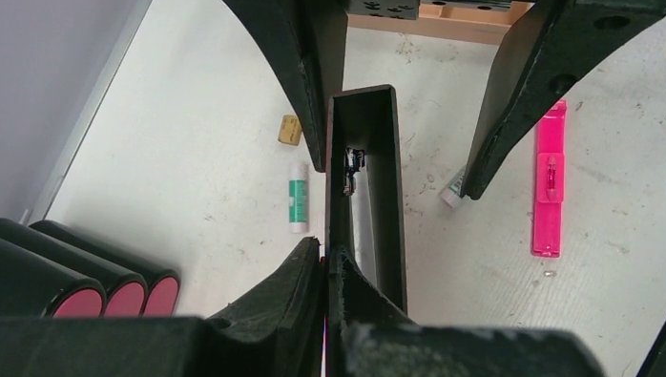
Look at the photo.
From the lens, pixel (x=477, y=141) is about 18.8 centimeters away.
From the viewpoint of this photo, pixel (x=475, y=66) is 45.2 centimeters away.
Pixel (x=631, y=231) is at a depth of 39.5 centimeters.
